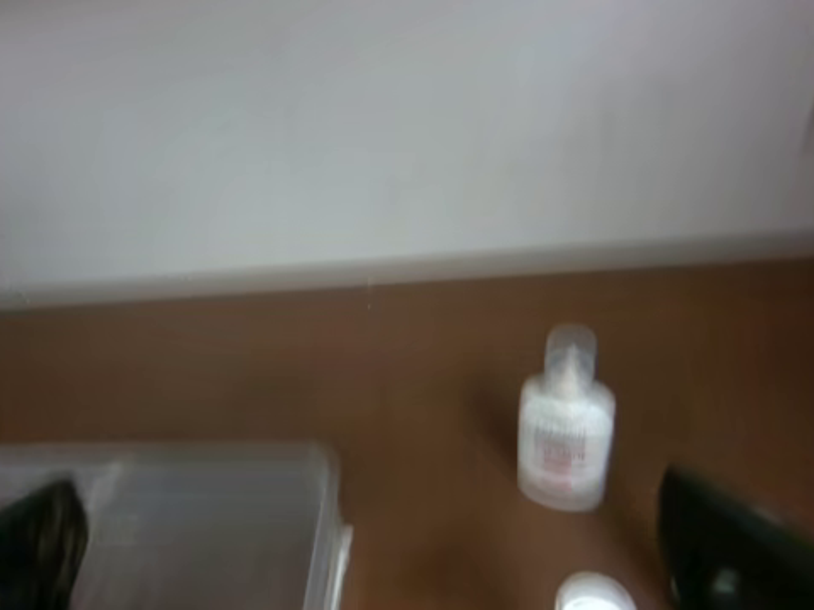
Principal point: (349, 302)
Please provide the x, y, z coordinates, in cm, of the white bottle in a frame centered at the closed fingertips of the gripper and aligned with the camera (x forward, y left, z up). 27.3, -14.6, -3.3
